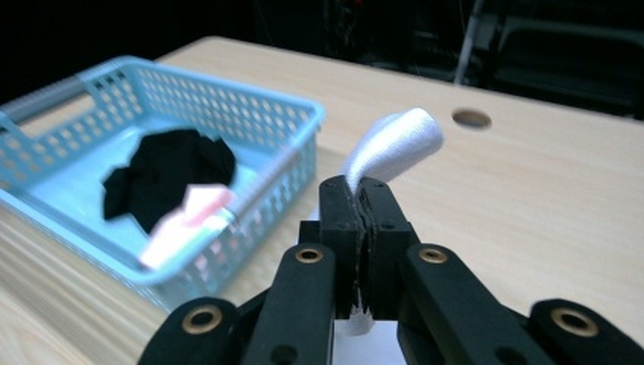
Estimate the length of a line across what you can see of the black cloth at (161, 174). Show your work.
True span ≈ 13.5 cm
Endpoints: (103, 210), (220, 139)
Apparent span = √((220 - 103)² + (210 - 139)²) = 137 px
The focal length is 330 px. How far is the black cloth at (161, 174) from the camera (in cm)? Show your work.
Distance = focal length × true span / apparent span = 330 × 13.5 / 137 = 32.5 cm
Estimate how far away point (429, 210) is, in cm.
32.2
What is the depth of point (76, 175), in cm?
37.3
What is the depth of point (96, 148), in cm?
40.4
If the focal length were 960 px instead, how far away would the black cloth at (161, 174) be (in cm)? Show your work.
Distance = focal length × true span / apparent span = 960 × 13.5 / 137 = 94.6 cm
